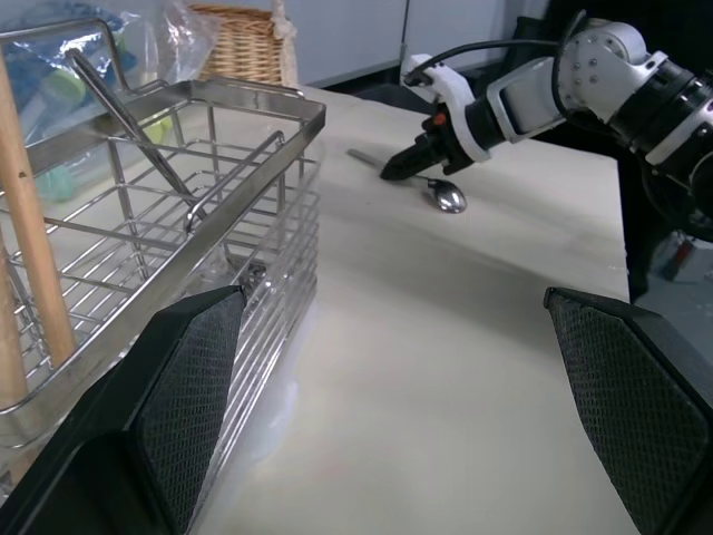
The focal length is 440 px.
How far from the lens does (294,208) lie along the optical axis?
23.5 cm

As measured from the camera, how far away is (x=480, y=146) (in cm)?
40.8

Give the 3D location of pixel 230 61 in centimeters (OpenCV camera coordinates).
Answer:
(-16.7, -28.0, 58.9)

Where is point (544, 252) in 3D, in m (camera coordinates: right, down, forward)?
(0.172, -0.016, 0.398)

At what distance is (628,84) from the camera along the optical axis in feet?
1.000

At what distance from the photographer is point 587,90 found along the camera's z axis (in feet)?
1.064

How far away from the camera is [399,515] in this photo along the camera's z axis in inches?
8.00

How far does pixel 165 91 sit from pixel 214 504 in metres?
0.202

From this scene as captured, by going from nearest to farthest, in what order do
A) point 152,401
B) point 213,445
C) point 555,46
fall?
point 152,401
point 213,445
point 555,46

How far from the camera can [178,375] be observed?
0.224 feet

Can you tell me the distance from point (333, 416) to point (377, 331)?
7.3cm

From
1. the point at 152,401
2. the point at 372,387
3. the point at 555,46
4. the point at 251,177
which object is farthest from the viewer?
the point at 555,46

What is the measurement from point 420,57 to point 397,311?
25.2cm

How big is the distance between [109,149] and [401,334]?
7.86 inches

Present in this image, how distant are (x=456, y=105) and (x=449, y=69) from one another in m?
0.040

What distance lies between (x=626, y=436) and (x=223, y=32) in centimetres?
64.0

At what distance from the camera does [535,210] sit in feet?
1.525

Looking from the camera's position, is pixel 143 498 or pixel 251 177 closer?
pixel 143 498

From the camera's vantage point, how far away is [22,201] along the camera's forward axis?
0.132 m

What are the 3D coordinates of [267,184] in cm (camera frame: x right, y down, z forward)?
(-3.6, -3.6, 18.6)

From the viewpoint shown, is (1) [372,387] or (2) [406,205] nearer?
(1) [372,387]

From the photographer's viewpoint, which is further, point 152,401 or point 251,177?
point 251,177

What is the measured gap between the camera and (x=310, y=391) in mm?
255
